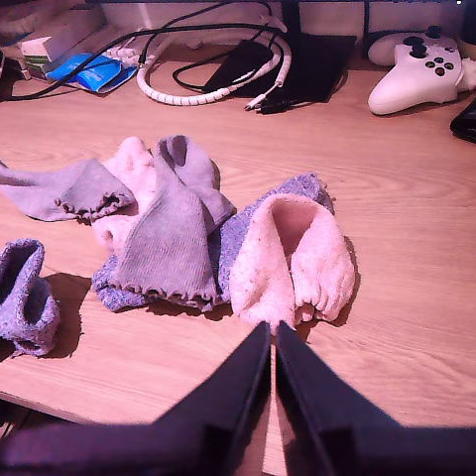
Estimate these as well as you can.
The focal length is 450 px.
How wide does the hand have to open to take the white game controller at (427, 73)?
(A) 0.150 m
(B) 0.090 m
(B)

